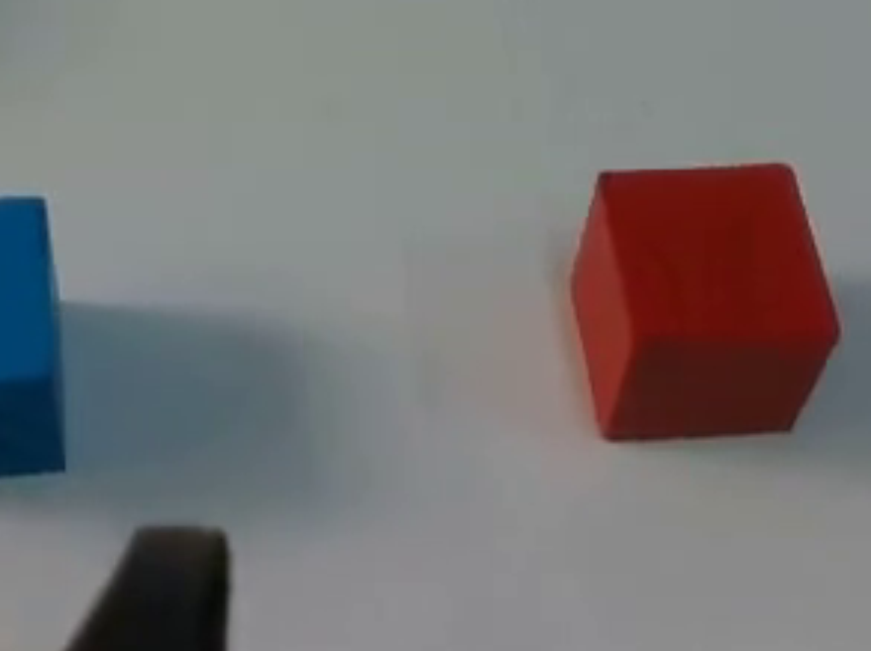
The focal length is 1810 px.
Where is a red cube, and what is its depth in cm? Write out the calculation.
Pixel: (703, 298)
Opposite edges: (695, 171), (712, 435)
Apparent size = sqrt((712 - 695)^2 + (435 - 171)^2) = 265 px
Actual size ≈ 6.7 cm
Depth = focal length * actual size / apparent size = 1810 * 6.7 / 265 = 45.8 cm
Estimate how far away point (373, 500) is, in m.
0.449
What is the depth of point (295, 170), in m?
0.509
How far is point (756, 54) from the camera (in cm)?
53.8
